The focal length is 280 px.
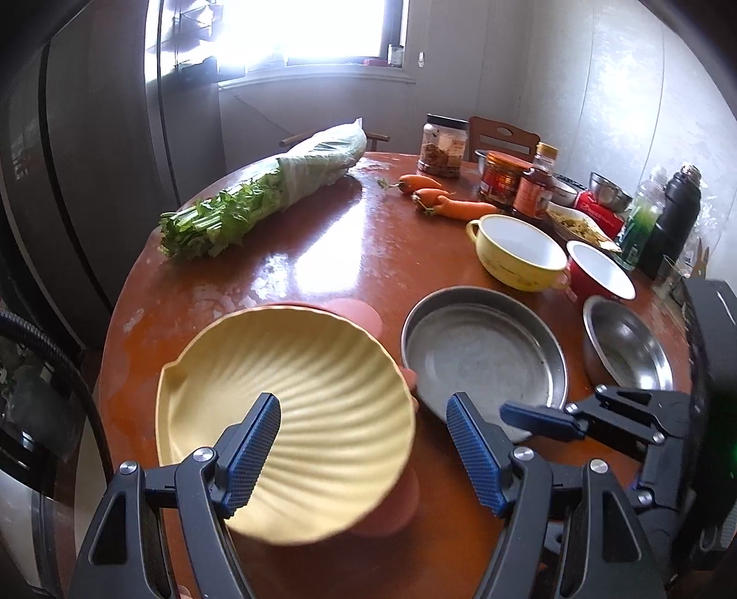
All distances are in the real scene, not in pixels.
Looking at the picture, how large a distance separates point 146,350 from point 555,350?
13.77 inches

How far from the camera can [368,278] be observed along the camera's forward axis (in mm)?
276

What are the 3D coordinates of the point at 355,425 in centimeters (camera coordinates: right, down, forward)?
(-0.6, 5.9, 15.5)

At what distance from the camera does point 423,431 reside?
0.173 meters

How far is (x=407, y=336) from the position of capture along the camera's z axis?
0.666 feet

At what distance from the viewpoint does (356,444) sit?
0.145 metres

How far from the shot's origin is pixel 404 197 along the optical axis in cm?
43.2

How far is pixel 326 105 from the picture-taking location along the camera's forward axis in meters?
1.029

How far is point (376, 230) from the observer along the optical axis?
346 mm

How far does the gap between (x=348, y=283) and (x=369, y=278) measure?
22mm

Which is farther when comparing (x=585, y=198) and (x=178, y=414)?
(x=585, y=198)

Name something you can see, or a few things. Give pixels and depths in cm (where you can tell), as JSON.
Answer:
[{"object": "steel bowl", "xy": [627, 346]}, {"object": "yellow handled bowl", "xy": [518, 251]}, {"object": "reddish round worktop", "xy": [323, 258], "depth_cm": 29.5}, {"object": "yellow scalloped plate", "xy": [295, 406], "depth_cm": 16.1}, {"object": "pink plate", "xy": [364, 316], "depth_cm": 20.1}]

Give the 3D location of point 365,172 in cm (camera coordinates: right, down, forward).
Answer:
(-0.1, -30.4, 51.8)

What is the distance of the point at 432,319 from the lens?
22.5 cm

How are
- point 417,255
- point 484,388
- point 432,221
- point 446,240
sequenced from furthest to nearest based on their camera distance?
point 432,221
point 446,240
point 417,255
point 484,388

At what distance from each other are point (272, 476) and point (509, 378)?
7.04 inches

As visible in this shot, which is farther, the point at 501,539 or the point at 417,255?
the point at 417,255

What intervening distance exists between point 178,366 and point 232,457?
0.344 feet
